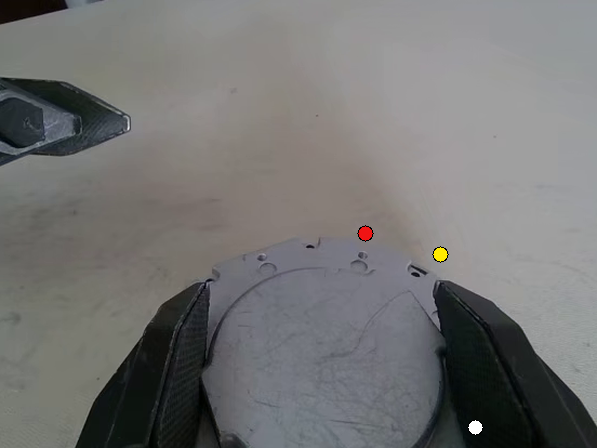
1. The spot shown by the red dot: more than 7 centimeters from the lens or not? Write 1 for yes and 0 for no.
1
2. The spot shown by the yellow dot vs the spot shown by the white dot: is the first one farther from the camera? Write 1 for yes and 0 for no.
1
